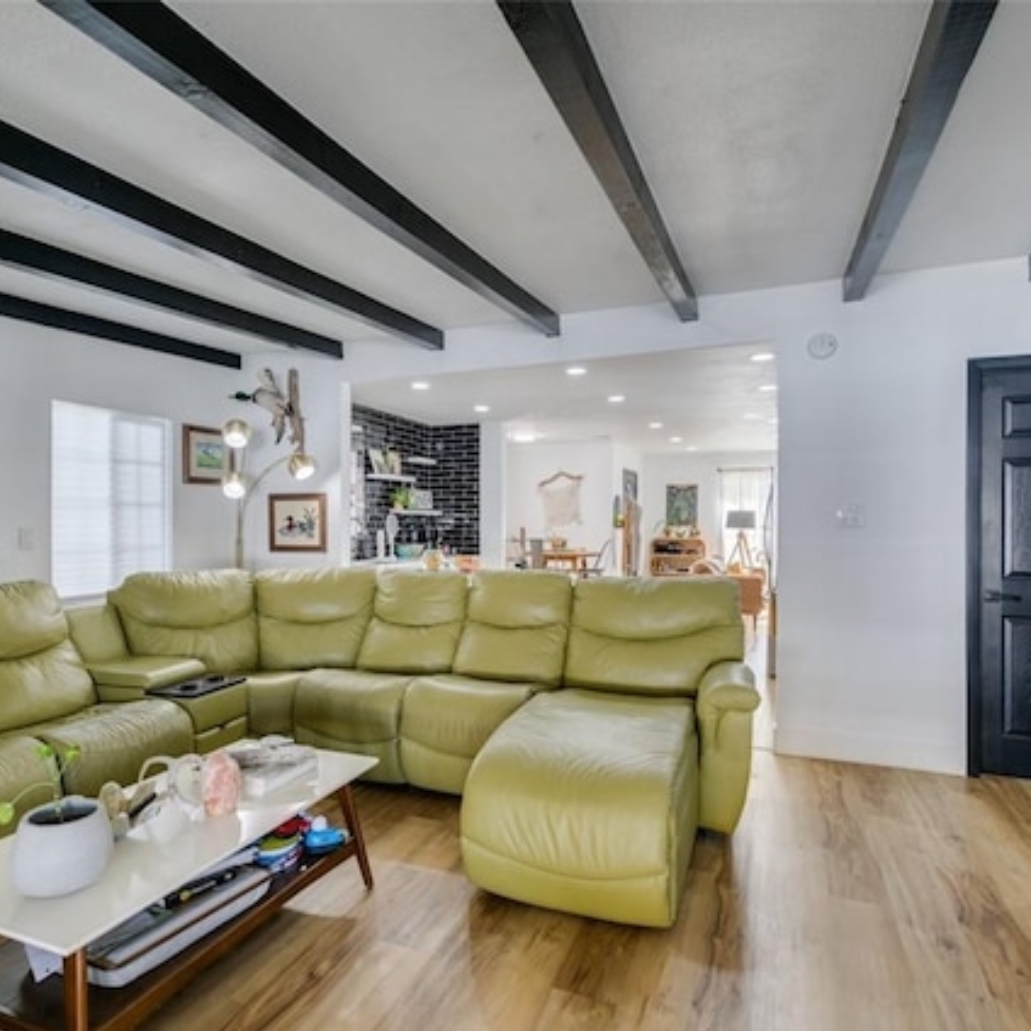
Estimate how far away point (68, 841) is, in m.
1.562
